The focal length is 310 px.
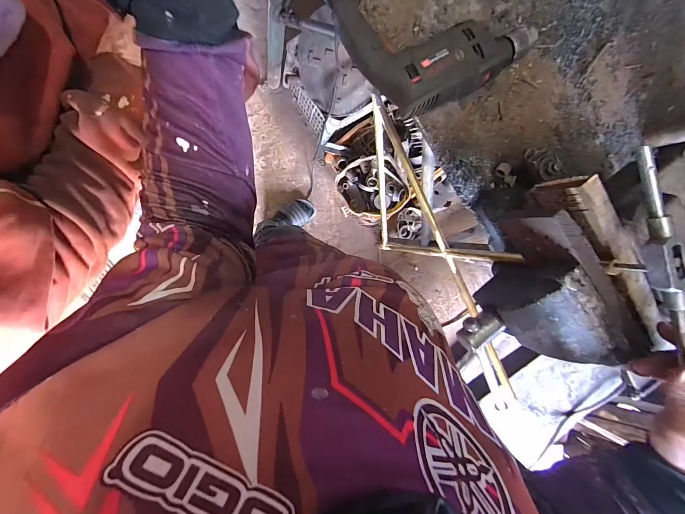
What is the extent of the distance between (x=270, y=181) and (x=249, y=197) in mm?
1040

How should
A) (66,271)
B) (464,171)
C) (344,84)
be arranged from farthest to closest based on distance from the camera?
1. (344,84)
2. (464,171)
3. (66,271)

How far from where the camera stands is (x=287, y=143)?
1.291 m

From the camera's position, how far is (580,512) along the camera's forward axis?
0.328m

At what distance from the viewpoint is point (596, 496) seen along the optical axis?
0.321m

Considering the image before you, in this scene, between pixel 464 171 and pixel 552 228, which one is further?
pixel 464 171

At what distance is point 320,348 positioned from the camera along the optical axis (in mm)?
200

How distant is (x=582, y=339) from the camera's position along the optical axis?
1.072 ft

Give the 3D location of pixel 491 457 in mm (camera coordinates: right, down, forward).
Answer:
(113, 152, 241)

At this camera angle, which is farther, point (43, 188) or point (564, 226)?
point (564, 226)

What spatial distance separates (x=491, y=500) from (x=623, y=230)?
0.918ft

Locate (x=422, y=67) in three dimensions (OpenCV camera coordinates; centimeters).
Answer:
(10.3, -24.6, 40.6)

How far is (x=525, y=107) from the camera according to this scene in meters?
0.512

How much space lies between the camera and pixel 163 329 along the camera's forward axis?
0.157 meters

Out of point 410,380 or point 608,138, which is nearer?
point 410,380

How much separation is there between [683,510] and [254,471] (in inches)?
15.17

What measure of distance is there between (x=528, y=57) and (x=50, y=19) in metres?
0.627

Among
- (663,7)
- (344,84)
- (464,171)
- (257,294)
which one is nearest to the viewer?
(257,294)

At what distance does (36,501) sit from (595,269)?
411 mm

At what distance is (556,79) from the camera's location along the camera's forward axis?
20.49 inches

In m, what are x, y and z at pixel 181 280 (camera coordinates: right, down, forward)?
(-0.104, 0.015, 0.200)

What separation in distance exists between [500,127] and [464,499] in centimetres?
50.9

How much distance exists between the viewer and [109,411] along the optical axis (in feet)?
0.403
